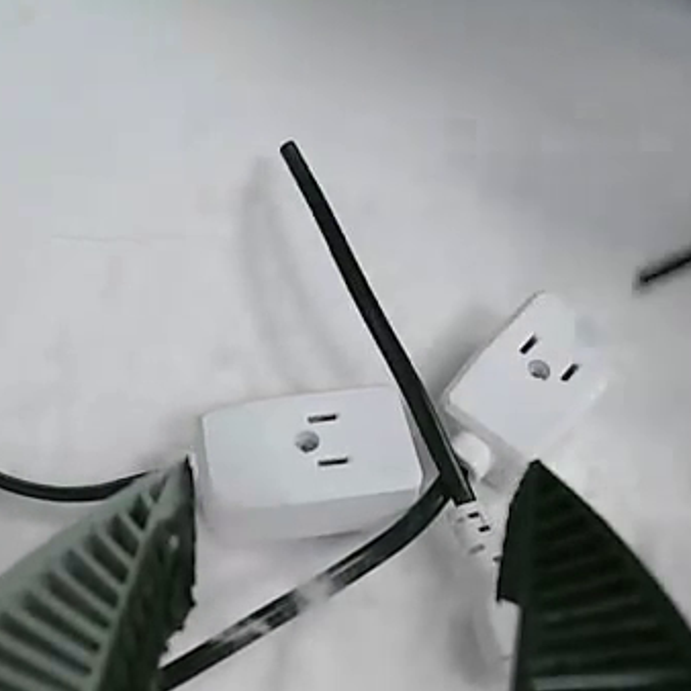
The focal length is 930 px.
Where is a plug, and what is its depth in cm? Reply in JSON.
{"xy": [309, 463], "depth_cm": 19.2}
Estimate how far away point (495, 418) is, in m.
0.21
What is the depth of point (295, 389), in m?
0.23
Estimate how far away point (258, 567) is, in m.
0.20
